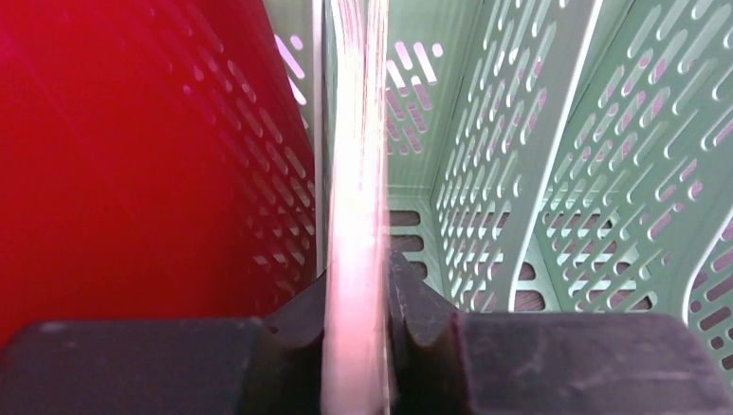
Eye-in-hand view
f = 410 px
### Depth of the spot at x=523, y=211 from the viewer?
around 15.8cm

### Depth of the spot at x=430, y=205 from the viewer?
around 32.9cm

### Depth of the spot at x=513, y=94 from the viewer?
around 17.3cm

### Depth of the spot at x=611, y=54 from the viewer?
around 22.5cm

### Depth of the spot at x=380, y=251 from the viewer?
around 8.9cm

